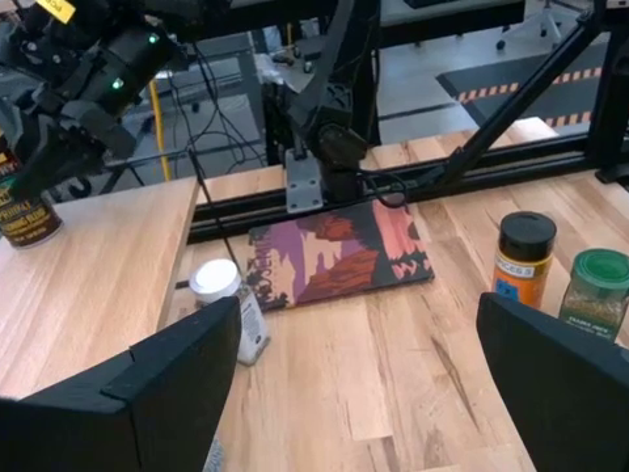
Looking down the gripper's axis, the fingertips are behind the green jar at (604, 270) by 7.6 inches.
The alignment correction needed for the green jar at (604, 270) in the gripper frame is 7.7 inches to the right and 2.9 inches down.
